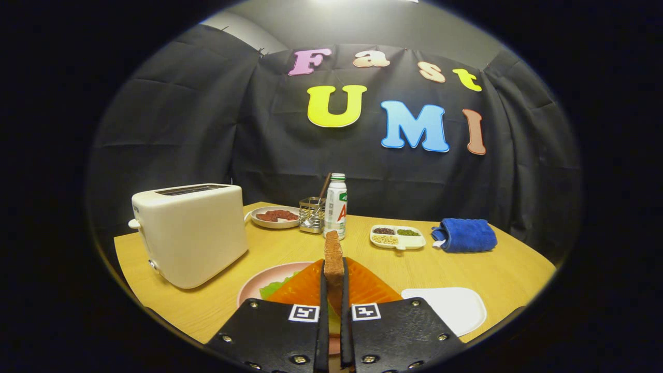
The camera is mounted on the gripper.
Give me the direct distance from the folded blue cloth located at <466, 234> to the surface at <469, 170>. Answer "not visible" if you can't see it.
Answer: Around 54.7 centimetres, point to point.
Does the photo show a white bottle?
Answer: Yep
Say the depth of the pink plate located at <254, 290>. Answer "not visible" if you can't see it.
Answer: It's 18.8 centimetres away.
